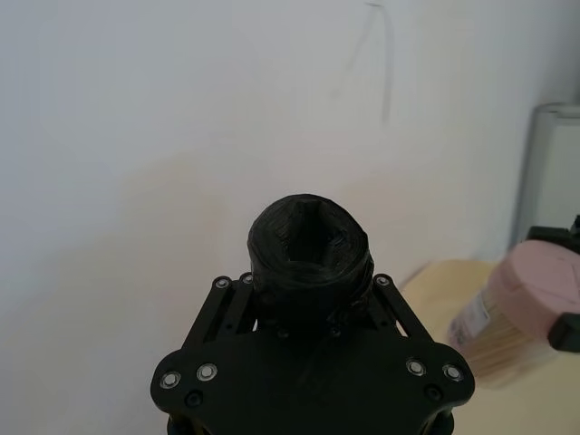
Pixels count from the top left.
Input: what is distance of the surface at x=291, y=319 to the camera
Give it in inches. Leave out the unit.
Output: 4.8
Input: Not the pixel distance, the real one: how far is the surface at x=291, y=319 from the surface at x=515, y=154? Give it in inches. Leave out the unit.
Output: 28.0
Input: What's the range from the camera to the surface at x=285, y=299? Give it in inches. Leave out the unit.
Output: 4.6
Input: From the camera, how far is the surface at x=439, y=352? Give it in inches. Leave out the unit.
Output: 4.3
